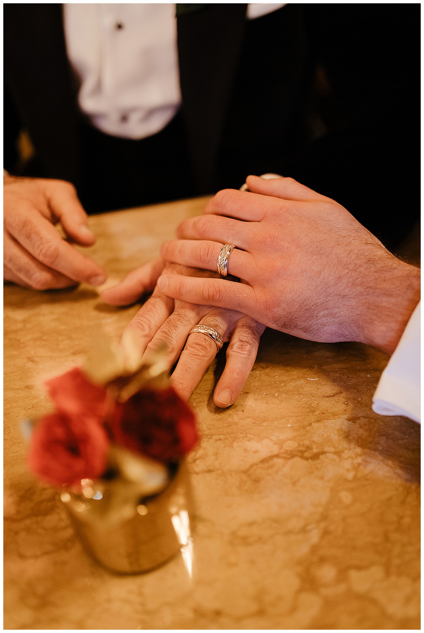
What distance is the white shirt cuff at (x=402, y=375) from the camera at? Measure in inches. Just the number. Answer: 12.8
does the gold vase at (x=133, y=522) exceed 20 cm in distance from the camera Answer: yes
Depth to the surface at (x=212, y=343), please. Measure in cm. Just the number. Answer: 39.9
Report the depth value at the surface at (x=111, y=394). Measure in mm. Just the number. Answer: 240
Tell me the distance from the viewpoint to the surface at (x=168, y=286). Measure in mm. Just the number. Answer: 439
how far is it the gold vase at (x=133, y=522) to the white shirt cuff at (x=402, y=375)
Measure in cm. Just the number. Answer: 21.7
